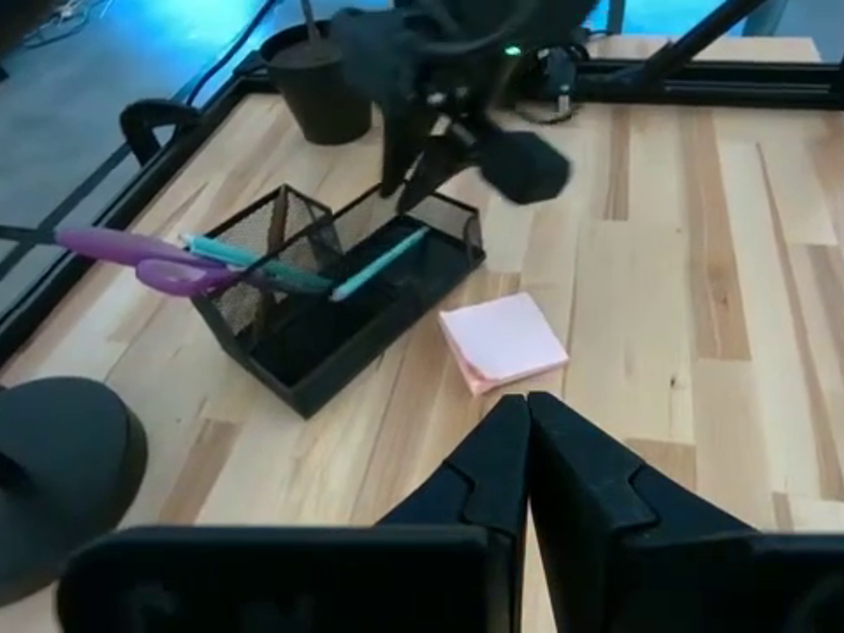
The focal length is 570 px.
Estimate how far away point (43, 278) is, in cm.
50.4
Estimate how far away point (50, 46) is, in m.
3.00
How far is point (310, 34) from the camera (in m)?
0.62
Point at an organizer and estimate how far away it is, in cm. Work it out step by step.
Position in the image: (303, 340)
Edges: (271, 192), (399, 335)
Size in the image = sqrt((399 - 271)^2 + (335 - 192)^2) = 192 px
True size: about 14.1 cm
Depth = focal length * true size / size in the image = 570 * 14.1 / 192 = 41.9 cm
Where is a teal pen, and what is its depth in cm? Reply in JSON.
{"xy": [361, 278], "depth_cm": 45.5}
